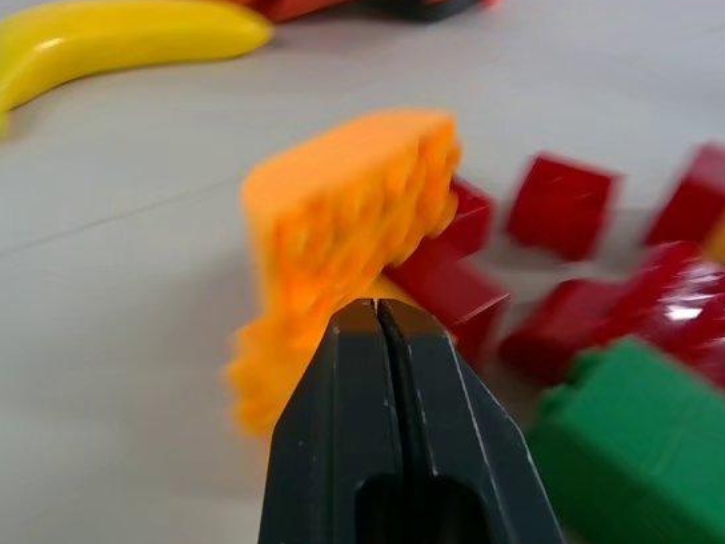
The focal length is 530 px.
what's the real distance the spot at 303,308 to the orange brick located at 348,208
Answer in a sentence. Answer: A string stretched from the spot at 303,308 to the orange brick located at 348,208 would measure 0.024 m.
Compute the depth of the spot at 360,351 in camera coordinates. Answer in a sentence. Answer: In camera coordinates, the spot at 360,351 has a depth of 0.072 m.
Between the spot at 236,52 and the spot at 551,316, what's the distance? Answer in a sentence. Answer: From the spot at 236,52 to the spot at 551,316 it is 0.228 m.
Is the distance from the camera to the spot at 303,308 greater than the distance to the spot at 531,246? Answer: no
